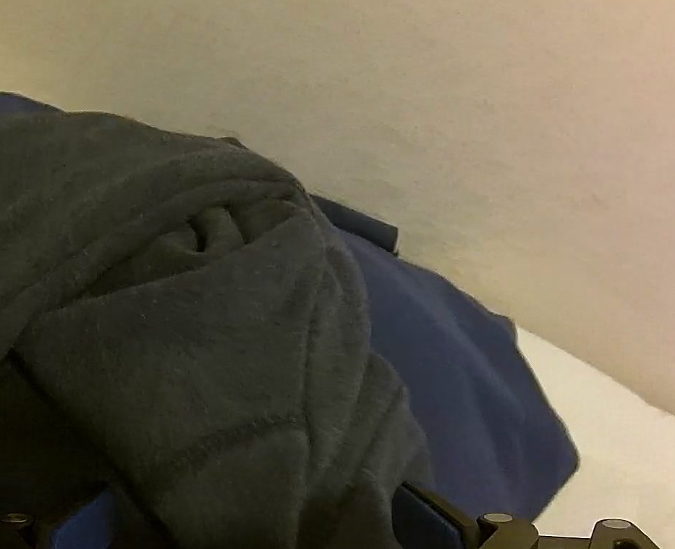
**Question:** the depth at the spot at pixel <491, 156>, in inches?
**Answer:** 15.9 in.

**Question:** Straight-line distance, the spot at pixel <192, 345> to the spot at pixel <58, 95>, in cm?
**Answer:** 31.2 cm.

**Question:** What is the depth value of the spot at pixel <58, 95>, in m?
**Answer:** 0.356 m.

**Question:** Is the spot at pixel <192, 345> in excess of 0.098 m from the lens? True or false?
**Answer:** True.

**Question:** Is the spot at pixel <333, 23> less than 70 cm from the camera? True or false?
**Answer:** True.

